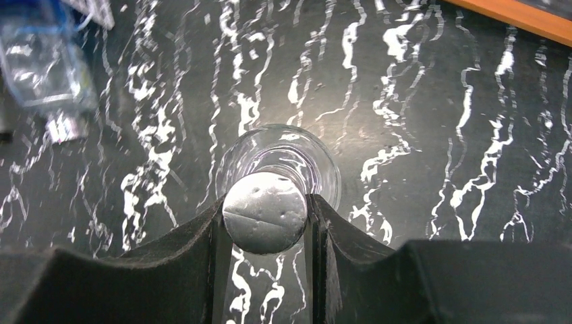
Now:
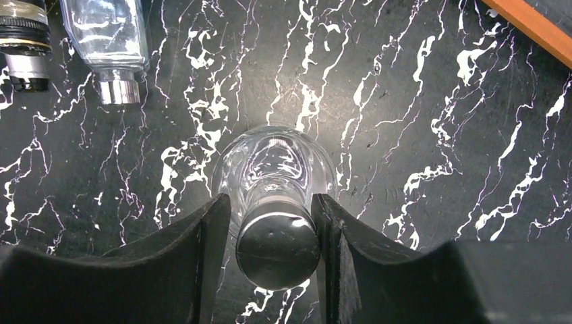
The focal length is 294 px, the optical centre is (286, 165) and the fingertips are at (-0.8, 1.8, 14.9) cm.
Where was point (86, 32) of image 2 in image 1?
[23, 82]
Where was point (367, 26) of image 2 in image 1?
[288, 28]
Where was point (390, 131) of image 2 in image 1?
[333, 122]
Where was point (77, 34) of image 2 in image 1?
[16, 85]
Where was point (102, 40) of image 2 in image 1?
[38, 85]
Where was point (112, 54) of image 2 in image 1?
[51, 96]
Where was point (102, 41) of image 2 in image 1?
[39, 86]
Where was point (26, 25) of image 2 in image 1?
out of view
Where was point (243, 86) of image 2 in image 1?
[185, 106]
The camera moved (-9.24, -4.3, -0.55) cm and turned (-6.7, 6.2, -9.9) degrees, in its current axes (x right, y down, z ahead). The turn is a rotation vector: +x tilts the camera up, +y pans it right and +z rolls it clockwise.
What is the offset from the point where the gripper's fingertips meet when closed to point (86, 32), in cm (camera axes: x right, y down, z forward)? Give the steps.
In image 1: (23, 82)
Lens distortion: small
Without the rotation = (23, 82) rotated by (6.7, -6.2, 9.9) degrees = (-32, -24)
Disparity in x = -32 − 86 = -118 px
Pixels from centre = -32 − 286 = -318 px
Depth = (focal length × move right − pixels from centre × move ahead) ÷ disparity = (294 × (-9.24) − (-318) × (-0.55)) ÷ (-118) = (-2716.56 − 174.9) ÷ (-118) = -2891.46 ÷ (-118) = 24.5 cm
Right of the camera ≈ -17.0 cm
Down from the camera ≈ -11.3 cm
Offset = (right, down, depth) − fingertips = (-17.0, -11.3, 24.5) − (-0.8, 1.8, 14.9) = (-16.2, -13.1, 9.6) cm
Between the fingers? no
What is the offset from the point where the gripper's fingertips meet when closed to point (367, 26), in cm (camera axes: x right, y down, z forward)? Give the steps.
In image 1: (288, 28)
Lens distortion: small
Without the rotation = (288, 28) rotated by (6.7, -6.2, 9.9) degrees = (284, -17)
Disparity in x = 284 − 367 = -83 px
Pixels from centre = 284 − 286 = -2 px
Depth = (focal length × move right − pixels from centre × move ahead) ÷ disparity = (294 × (-9.24) − (-2) × (-0.55)) ÷ (-83) = (-2716.56 − 1.1) ÷ (-83) = -2717.66 ÷ (-83) = 32.7 cm
Right of the camera = (x − centre x) × depth ÷ focal length = (367 − 286) × 32.7 ÷ 294 = 9.0 cm
Down from the camera = (y − centre y) × depth ÷ focal length = (26 − 165) × 32.7 ÷ 294 = -15.5 cm
Offset = (right, down, depth) − fingertips = (9.0, -15.5, 32.7) − (-0.8, 1.8, 14.9) = (9.8, -17.3, 17.8) cm
Between the fingers? no
